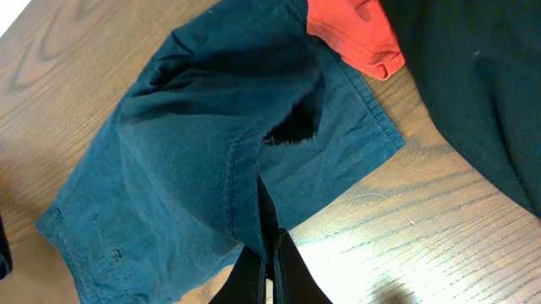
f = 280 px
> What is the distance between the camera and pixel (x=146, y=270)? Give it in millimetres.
378 mm.
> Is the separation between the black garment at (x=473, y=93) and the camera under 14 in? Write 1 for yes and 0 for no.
1
